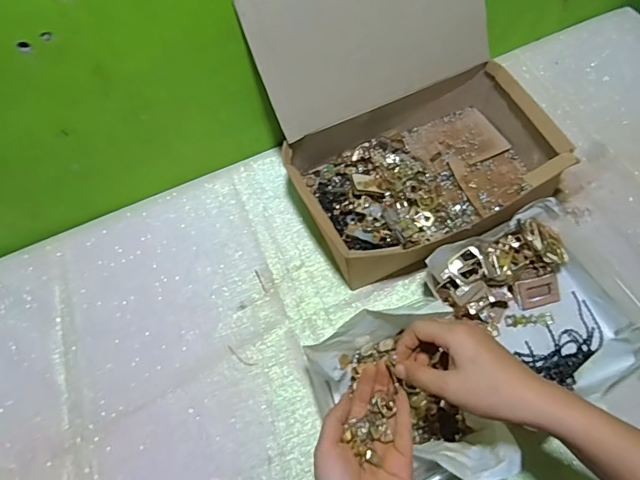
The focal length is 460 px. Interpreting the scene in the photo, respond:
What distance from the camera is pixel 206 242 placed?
2.217 feet

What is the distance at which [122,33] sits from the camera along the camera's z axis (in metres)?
0.48

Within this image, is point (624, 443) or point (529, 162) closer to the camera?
point (624, 443)

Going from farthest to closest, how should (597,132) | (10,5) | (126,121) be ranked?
(597,132), (126,121), (10,5)

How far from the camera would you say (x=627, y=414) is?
20.22 inches

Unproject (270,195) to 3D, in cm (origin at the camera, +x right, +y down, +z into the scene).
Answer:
(-7.1, -7.1, 69.1)

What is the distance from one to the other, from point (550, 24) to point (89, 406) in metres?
0.88

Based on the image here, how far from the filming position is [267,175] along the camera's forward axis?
703 mm

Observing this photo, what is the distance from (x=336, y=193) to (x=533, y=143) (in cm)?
28.8

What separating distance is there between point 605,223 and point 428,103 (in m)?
0.30

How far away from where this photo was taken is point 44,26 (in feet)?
1.49

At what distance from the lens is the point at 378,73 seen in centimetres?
59.8

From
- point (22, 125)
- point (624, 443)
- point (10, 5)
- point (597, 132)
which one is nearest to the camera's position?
point (624, 443)

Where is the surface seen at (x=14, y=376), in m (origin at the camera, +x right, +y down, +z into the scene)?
(-0.368, 0.158, 0.625)

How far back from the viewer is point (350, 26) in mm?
550

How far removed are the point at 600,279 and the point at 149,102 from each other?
600 millimetres

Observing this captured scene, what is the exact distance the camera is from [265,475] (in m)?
0.55

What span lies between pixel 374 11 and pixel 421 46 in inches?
3.37

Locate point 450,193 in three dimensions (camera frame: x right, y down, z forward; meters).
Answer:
(0.189, -0.069, 0.644)

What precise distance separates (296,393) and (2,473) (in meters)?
0.33

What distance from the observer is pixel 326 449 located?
0.41 metres

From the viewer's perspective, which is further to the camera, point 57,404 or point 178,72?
point 57,404

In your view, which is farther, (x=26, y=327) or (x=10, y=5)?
(x=26, y=327)
